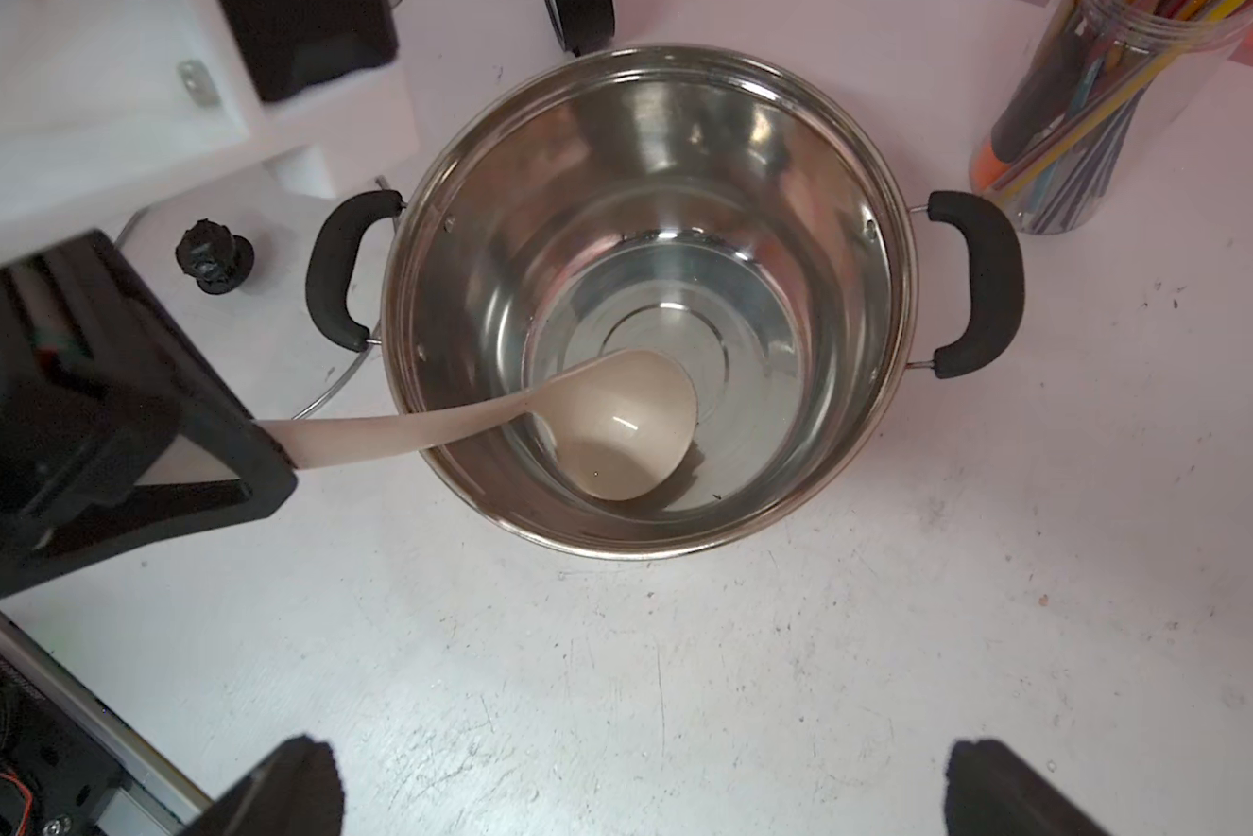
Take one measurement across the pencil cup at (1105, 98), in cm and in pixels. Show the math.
Real span ≈ 14.5 cm
Edge pixels: (1033, 233), (1154, 10)
Span in the image = √((1154 - 1033)² + (233 - 10)²) = 254 px
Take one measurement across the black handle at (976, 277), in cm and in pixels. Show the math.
Real span ≈ 7.5 cm
Edge pixels: (974, 195), (979, 368)
Span in the image = √((979 - 974)² + (368 - 195)²) = 173 px
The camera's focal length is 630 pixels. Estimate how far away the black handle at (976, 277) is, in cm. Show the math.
Distance from the camera = focal length · real span / span in the image = 630 · 7.5 / 173 = 27.3 cm
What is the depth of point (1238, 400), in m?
0.374
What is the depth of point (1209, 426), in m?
0.372
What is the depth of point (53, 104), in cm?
10.5
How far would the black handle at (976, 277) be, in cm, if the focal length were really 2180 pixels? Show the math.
Distance from the camera = focal length · real span / span in the image = 2180 · 7.5 / 173 = 94.5 cm
